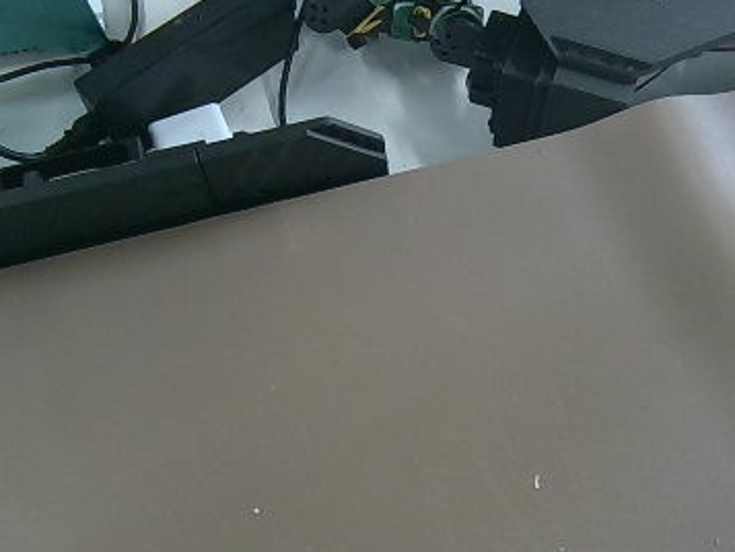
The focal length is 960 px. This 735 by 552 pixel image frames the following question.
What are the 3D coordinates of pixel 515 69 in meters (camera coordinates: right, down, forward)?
(0.097, -0.135, 0.624)

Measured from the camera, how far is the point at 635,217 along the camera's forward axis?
56.2 centimetres

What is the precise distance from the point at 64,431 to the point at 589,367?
11.24 inches

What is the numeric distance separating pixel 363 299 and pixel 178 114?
240 millimetres

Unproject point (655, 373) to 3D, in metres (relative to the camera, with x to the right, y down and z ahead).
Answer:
(0.159, 0.054, 0.518)

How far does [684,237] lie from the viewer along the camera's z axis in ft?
1.819

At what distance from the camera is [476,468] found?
49.9 cm

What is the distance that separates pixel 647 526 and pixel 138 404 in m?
0.277

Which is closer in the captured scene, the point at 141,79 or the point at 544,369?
the point at 544,369

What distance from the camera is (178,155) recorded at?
0.537m

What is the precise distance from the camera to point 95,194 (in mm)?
537

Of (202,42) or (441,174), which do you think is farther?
(202,42)

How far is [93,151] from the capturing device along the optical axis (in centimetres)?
64.6

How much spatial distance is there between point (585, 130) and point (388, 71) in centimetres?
20.7

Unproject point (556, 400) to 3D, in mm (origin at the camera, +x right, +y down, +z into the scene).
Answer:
(103, 68, 514)

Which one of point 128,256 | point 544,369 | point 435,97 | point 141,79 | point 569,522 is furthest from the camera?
point 435,97

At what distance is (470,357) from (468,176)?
0.385ft

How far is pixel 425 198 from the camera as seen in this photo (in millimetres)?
573

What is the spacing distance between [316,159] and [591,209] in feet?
0.543

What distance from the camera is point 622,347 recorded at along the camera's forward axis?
20.72 inches

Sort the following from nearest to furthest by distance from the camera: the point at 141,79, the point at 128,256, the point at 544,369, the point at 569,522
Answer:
1. the point at 569,522
2. the point at 544,369
3. the point at 128,256
4. the point at 141,79

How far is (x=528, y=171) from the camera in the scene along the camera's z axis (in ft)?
1.898

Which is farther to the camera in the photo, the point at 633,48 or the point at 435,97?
the point at 435,97
